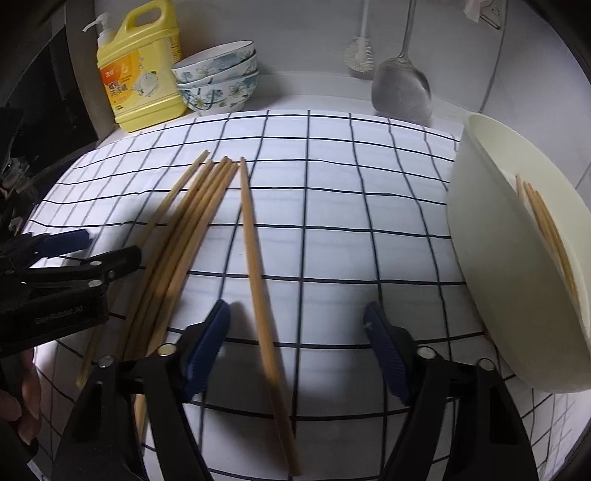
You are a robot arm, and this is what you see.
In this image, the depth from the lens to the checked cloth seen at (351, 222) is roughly 15.7 cm.
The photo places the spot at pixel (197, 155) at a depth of 20.6 cm.
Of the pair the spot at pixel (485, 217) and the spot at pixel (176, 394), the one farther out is the spot at pixel (485, 217).
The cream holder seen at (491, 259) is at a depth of 9.3 cm.
